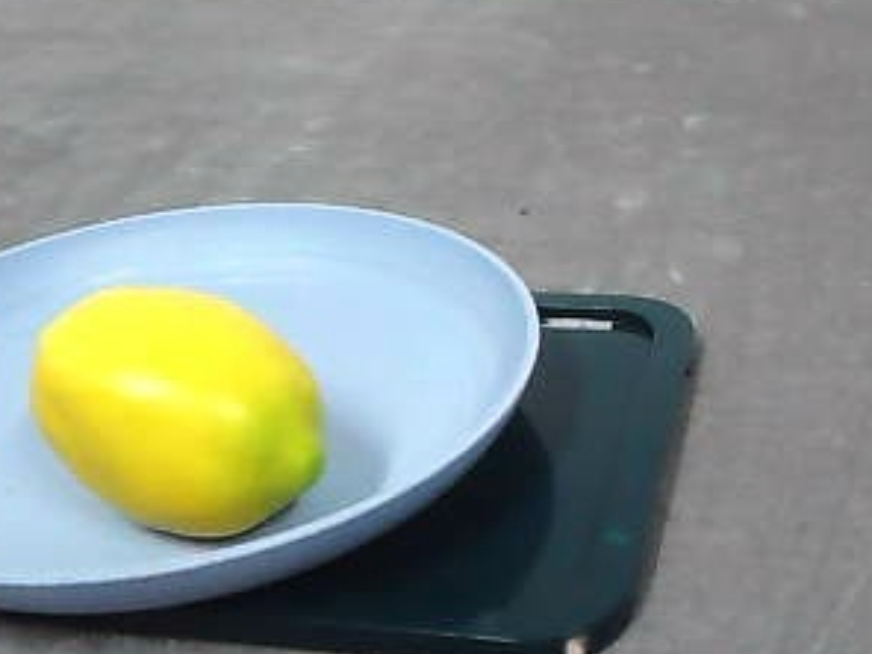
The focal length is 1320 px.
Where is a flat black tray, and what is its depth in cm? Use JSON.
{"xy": [572, 525], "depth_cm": 33.3}
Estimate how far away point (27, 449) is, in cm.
37.1
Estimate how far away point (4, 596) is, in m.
0.29
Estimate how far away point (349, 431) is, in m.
0.37
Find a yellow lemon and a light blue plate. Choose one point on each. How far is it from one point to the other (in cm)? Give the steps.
Yellow lemon: at (178, 408), depth ≈ 30.6 cm
Light blue plate: at (419, 334), depth ≈ 39.7 cm
Gap across the image ≈ 5.3 cm
Depth gap = 39.7 - 30.6 = 9.1 cm
Distance = √(gap across the image² + depth gap²) = √(5.3² + 9.1²) = 10.5 cm
